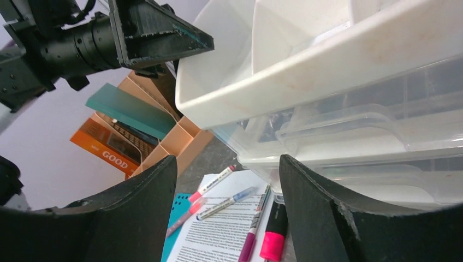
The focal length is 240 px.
The approach depth from the fingertips to the blue-capped pen at 249,192 is about 10cm.
To line the gripper up with the blue-capped pen at 249,192, it needs to move 4cm to the right.
